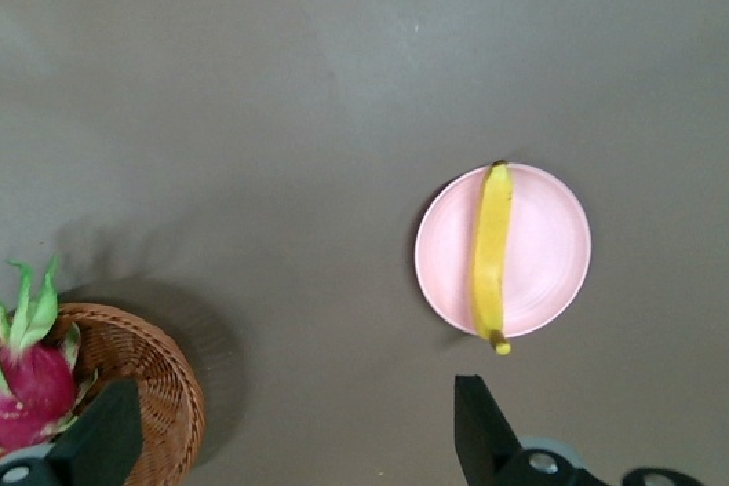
Question: how much further does the gripper need to advance to be level with the magenta dragon fruit seen at [24, 395]
Measure in cm. Round it.
Answer: 31 cm along the approach axis.

Question: How far should you strafe to line up with the magenta dragon fruit seen at [24, 395], in cm? Round it.
Answer: Maybe 27 cm to the left.

Question: Determine the vertical component, in the gripper camera image, of the magenta dragon fruit seen at [24, 395]'s offset from the gripper's pointing line. Measure in cm. Round it.
Answer: About 17 cm down.

